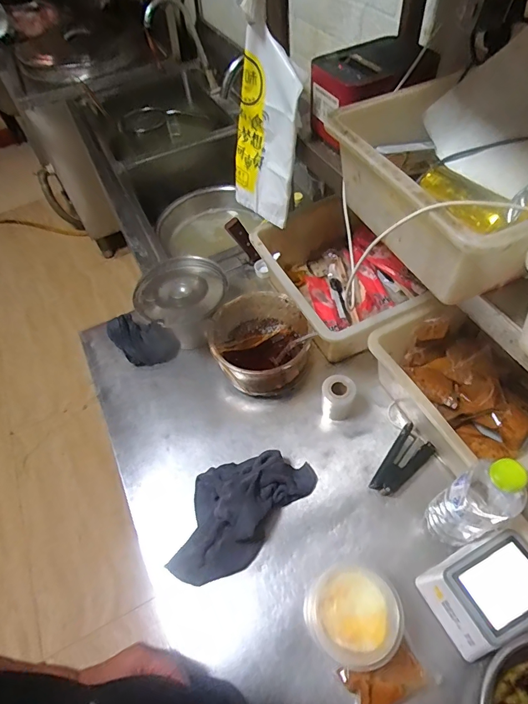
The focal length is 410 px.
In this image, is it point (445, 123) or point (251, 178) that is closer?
point (445, 123)

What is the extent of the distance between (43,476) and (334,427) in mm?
1289

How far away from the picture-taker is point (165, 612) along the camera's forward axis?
1281 mm

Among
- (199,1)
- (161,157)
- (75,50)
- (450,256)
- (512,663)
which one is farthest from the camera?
(199,1)

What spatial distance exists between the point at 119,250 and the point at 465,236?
1998 millimetres

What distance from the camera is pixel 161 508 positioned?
676mm

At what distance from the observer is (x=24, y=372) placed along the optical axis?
5.391 feet

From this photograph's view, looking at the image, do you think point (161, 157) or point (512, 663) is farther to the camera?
point (161, 157)

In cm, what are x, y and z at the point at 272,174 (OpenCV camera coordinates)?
(1.5, -31.9, 73.2)

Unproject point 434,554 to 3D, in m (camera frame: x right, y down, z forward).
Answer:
(0.240, 0.284, 0.572)

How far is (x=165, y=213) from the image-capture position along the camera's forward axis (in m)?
1.323

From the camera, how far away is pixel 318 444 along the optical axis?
67.3 centimetres

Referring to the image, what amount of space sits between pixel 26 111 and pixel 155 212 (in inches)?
32.58

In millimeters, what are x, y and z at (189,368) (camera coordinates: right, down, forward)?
(-145, 33, 794)

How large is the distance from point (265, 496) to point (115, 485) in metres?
1.097

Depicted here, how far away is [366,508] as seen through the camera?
2.020ft

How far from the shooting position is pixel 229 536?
581mm

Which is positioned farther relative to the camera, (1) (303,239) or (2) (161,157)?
(2) (161,157)

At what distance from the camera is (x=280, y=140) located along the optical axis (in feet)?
2.229

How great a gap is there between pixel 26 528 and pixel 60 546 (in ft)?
0.497

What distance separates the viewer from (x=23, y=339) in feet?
5.523

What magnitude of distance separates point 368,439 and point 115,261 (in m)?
1.791

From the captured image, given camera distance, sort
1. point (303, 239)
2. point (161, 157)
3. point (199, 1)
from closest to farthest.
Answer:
point (303, 239) < point (161, 157) < point (199, 1)
